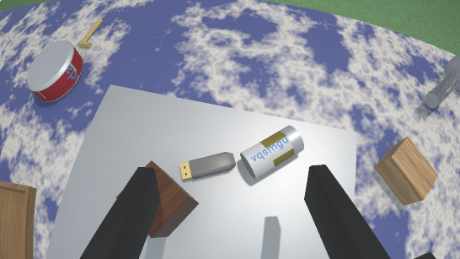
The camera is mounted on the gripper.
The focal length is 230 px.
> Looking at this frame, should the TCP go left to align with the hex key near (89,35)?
Yes
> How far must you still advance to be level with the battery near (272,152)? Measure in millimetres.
About 62 millimetres
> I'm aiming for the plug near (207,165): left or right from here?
Left
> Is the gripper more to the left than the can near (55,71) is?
No
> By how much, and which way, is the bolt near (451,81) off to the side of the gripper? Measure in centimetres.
Right 28.5 centimetres
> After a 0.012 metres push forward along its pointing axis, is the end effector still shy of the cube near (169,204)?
Yes
